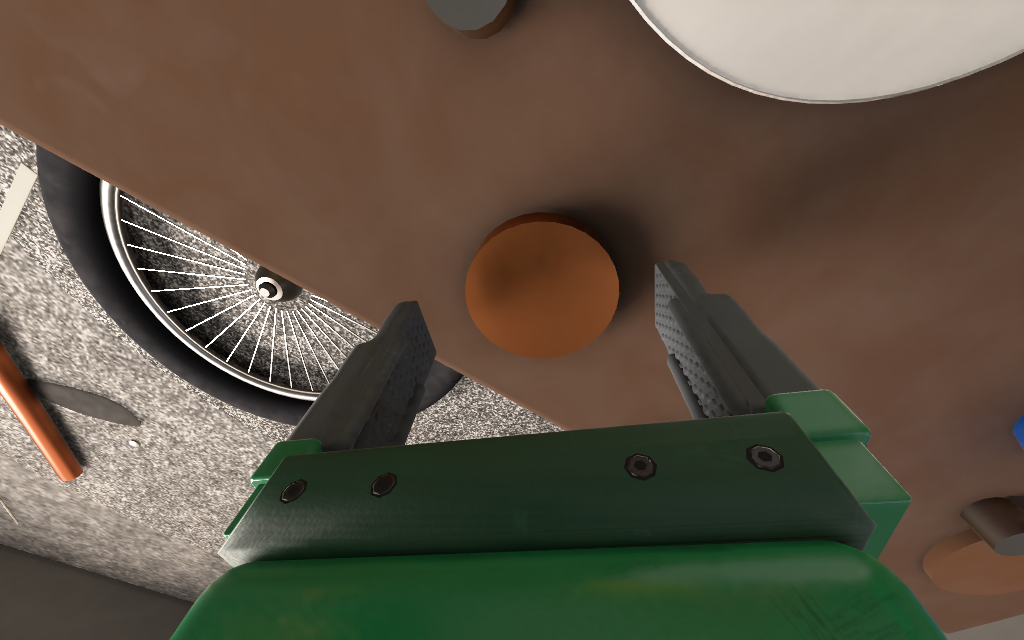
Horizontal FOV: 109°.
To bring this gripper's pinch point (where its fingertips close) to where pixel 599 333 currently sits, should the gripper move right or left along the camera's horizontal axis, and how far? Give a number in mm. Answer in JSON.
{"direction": "right", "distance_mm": 32}

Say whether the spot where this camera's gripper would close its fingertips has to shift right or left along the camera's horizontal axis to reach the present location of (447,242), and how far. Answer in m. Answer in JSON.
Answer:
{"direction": "left", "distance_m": 0.040}

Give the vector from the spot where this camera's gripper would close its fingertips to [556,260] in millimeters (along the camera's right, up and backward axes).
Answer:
(9, 22, -6)

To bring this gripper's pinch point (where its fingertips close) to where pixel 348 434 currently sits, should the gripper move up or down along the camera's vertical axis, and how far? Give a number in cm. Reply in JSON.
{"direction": "down", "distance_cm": 3.3}

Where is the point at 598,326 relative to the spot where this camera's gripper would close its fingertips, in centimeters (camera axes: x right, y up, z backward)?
(3.1, -0.6, -2.2)

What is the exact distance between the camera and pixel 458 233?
0.170 meters

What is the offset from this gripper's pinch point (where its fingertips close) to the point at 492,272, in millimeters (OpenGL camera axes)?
(-18, 18, -11)

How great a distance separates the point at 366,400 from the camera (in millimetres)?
104

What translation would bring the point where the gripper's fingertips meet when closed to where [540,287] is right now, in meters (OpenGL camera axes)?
(0.003, 0.011, -0.013)

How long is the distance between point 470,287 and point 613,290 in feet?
0.211

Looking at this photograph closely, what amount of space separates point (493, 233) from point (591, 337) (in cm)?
6.8

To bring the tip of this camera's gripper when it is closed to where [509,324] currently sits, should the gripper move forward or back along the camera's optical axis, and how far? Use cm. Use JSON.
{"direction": "forward", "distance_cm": 2.4}

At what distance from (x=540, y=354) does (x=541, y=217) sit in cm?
6.8

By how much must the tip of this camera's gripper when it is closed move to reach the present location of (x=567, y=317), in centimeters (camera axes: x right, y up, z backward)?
(1.6, -0.2, -2.0)

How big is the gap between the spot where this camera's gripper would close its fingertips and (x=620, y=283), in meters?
0.051

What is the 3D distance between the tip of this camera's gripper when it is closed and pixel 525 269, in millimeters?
21

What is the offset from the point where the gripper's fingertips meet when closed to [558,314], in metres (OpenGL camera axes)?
(0.012, -0.001, -0.020)

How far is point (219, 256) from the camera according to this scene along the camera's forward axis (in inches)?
41.97

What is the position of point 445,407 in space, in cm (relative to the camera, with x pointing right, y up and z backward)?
(-23.9, -31.4, -132.3)

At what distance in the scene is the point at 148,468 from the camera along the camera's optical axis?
5.416 ft
